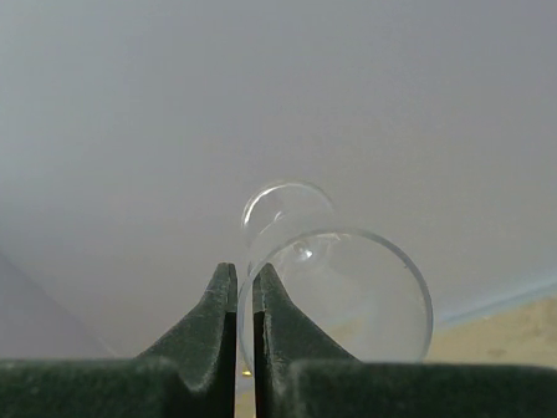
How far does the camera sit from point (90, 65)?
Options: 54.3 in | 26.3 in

26.3 in

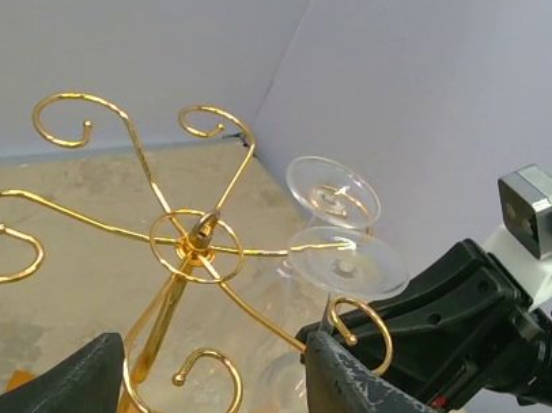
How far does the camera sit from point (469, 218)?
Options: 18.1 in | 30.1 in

30.1 in

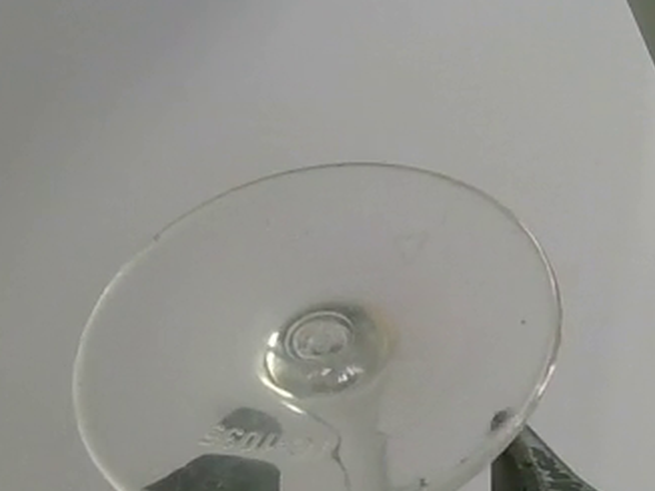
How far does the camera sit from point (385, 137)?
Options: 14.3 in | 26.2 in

26.2 in

